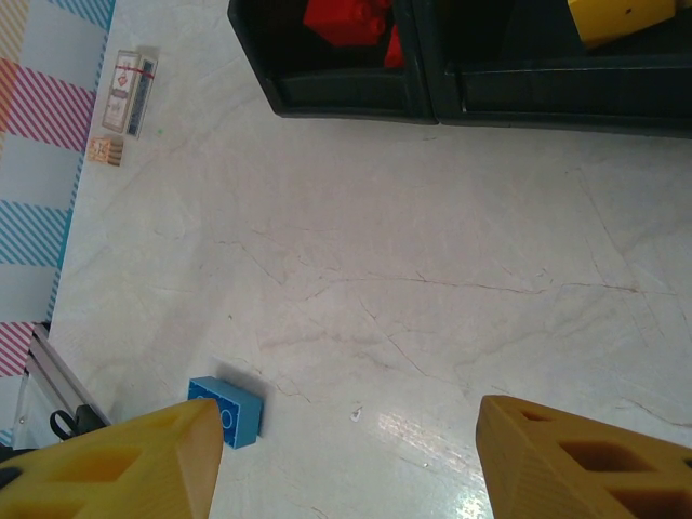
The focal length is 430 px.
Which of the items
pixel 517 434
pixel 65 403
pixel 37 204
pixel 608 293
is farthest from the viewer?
pixel 37 204

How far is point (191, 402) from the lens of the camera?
0.087m

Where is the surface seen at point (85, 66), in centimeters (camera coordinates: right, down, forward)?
(-35.5, -27.1, 58.5)

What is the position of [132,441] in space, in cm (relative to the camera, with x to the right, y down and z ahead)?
(-3.5, 3.0, 7.1)

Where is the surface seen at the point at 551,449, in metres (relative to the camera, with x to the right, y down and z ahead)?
(0.033, 0.030, 0.066)

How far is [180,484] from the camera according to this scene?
71 mm

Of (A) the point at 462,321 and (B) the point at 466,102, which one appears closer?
(B) the point at 466,102

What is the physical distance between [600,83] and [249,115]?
26.4 cm

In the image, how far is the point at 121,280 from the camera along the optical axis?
0.464 metres

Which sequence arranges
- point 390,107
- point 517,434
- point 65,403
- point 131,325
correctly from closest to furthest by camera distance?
point 517,434, point 390,107, point 131,325, point 65,403

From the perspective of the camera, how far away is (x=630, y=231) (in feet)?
0.580

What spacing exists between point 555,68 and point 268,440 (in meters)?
0.279

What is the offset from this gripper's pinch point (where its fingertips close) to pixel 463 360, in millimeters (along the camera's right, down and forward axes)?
(61, 16, 124)

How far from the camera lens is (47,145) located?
577 millimetres

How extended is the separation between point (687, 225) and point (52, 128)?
692mm

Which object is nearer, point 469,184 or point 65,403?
point 469,184

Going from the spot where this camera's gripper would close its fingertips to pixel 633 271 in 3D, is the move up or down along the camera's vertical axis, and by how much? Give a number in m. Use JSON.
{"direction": "up", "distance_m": 0.030}

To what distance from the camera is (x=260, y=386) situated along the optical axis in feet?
1.021

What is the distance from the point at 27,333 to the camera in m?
0.626

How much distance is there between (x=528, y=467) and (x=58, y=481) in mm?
72

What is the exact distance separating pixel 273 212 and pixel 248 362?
0.378 ft

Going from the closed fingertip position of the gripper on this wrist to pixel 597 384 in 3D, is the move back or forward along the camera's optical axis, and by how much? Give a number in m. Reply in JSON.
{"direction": "forward", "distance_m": 0.087}

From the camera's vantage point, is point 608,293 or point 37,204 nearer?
point 608,293

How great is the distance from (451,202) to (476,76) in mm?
70

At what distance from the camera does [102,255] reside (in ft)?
1.644

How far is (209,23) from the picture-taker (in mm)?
397

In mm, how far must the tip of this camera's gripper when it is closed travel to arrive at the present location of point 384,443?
166
